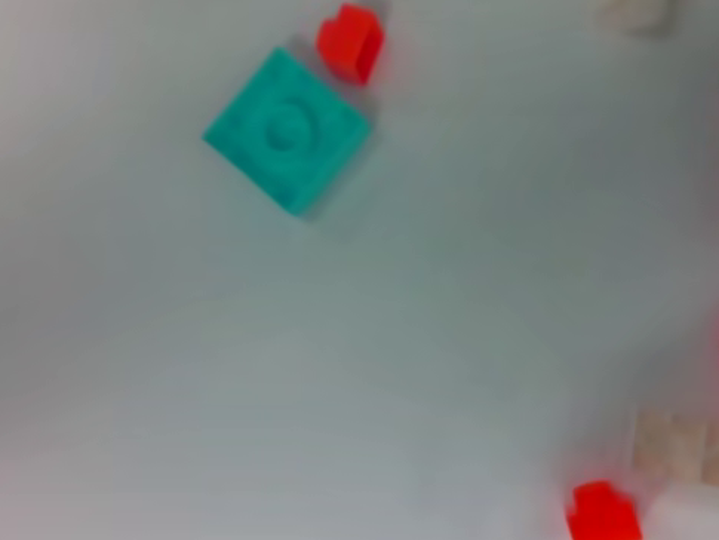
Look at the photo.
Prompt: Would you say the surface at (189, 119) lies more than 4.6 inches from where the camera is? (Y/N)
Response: Y

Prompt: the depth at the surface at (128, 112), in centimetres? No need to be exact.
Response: About 25 centimetres.

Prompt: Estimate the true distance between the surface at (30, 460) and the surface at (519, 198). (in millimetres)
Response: They're about 147 millimetres apart.

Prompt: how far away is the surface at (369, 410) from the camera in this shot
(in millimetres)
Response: Roughly 230 millimetres.

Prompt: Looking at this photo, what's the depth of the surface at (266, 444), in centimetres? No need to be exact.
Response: The depth is 23 centimetres.

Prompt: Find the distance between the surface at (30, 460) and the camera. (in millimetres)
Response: Roughly 247 millimetres from the viewpoint.

